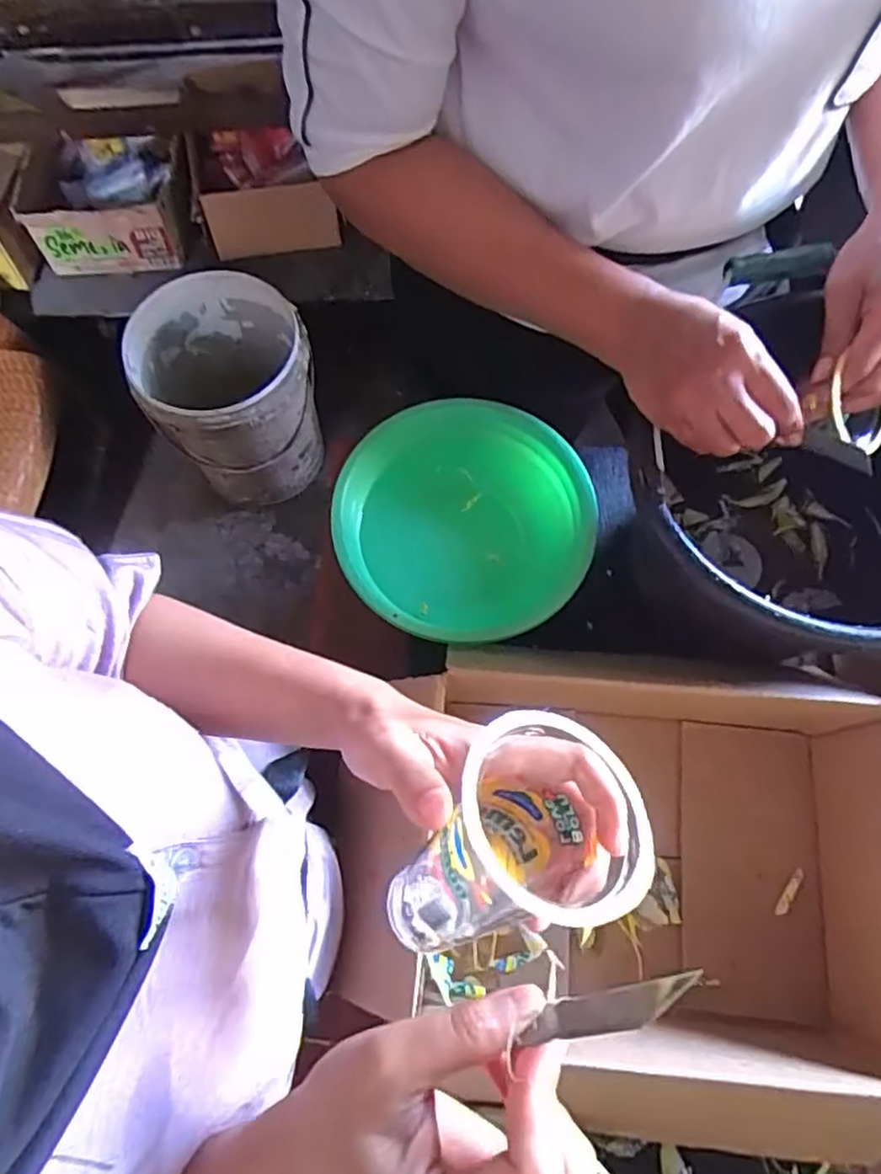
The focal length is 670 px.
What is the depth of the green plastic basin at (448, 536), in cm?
62.0
